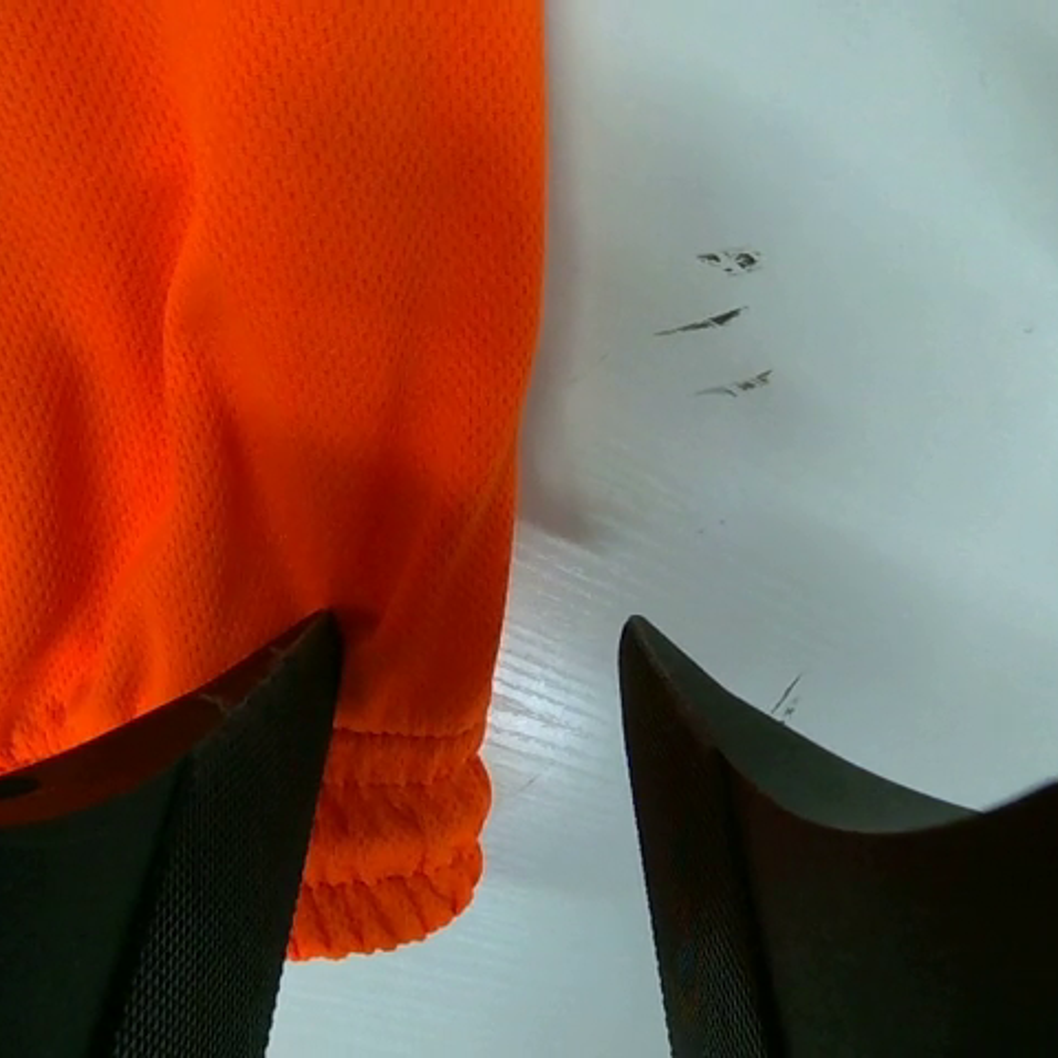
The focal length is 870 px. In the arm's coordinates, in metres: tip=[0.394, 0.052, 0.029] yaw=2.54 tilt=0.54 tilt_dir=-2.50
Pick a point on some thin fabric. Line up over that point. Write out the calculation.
Thin fabric: pixel (166, 281)
Going straight down, the gripper lands at: (476, 631)
Error right in the picture ≈ -0.045 m
Error up in the picture ≈ 0.059 m
Picture right, in the arm's axes = (cos(yaw), sin(yaw)) = (cos(2.54), sin(2.54)) = (-0.824, 0.566)
Picture up, in the arm's axes = (-sin(yaw), cos(yaw)) = (-0.566, -0.824)
Move = error right * picture right + error up * picture up = -0.045 * (-0.824, 0.566) + 0.059 * (-0.566, -0.824) = (0.004, -0.074) m
Target = tip + move = (0.394, 0.052) + (0.004, -0.074) = (0.398, -0.022) m
Length of the move = sqrt(0.004^2 + (-0.074)^2) = 0.074 m
Already lined up (within 0.02 m)? 0.074 >= 0.02, so no
